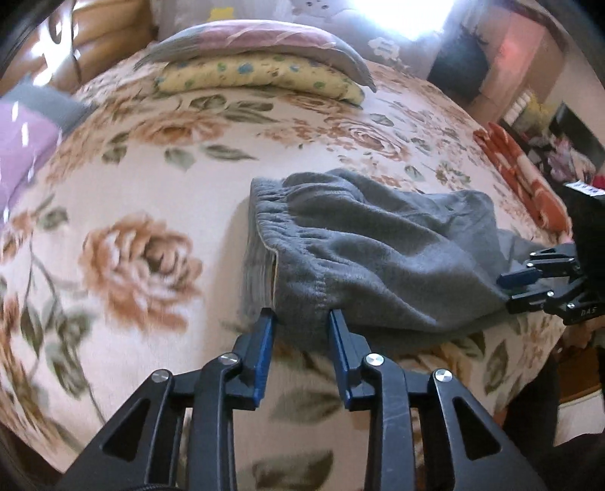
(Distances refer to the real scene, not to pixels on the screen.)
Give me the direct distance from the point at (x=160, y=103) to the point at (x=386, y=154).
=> 48.0 centimetres.
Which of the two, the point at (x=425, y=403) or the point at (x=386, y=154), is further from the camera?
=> The point at (x=386, y=154).
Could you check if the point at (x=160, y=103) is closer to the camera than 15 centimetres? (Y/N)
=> N.
